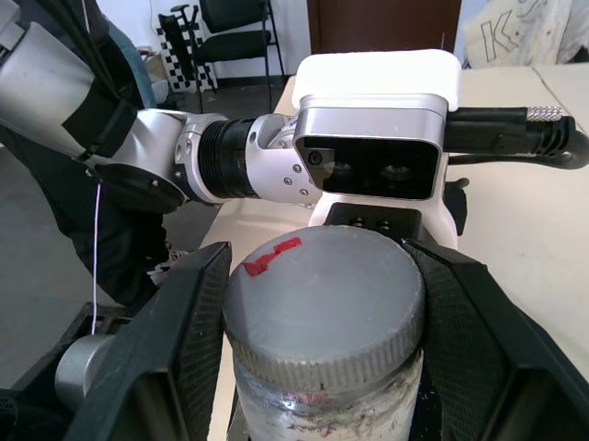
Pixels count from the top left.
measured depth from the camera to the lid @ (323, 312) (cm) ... 7.9
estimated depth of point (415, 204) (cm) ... 13.8
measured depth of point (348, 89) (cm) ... 11.1
